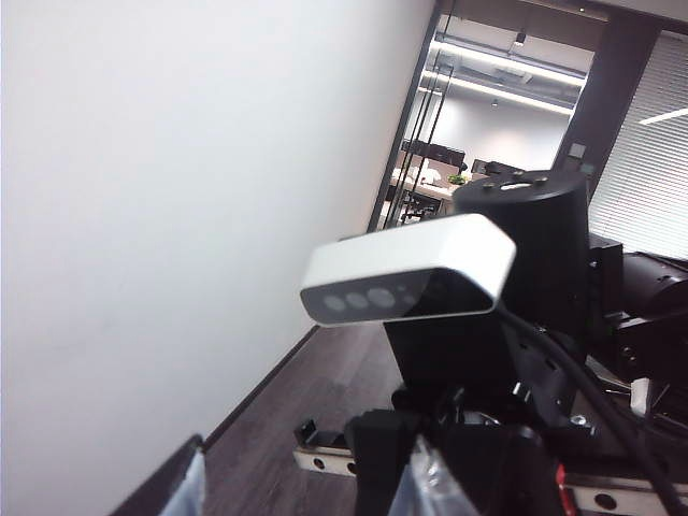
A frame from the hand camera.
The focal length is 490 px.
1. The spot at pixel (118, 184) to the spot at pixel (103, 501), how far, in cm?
75.5 centimetres
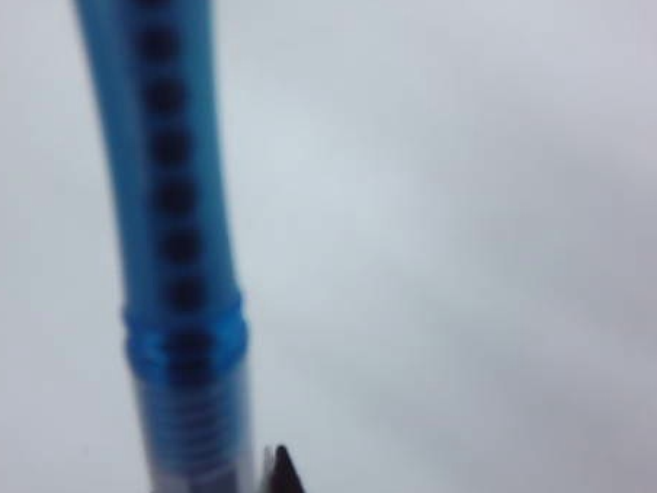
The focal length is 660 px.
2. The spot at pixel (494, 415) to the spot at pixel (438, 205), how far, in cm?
8.2 centimetres
